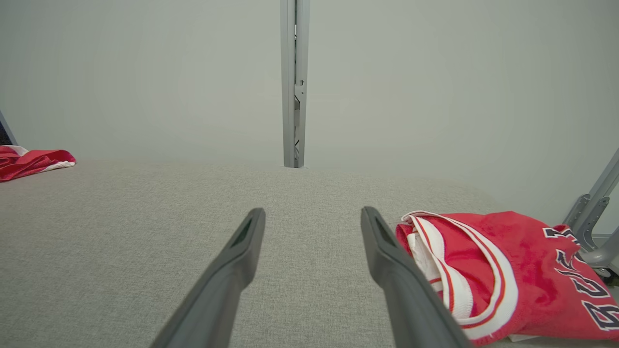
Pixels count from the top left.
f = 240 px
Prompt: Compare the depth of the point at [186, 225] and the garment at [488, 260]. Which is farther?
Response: point at [186, 225]

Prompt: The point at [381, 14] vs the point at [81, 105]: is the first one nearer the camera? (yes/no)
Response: Yes.

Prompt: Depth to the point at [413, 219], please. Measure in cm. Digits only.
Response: 26.6

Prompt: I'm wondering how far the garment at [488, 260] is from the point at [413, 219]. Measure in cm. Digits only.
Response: 7.6

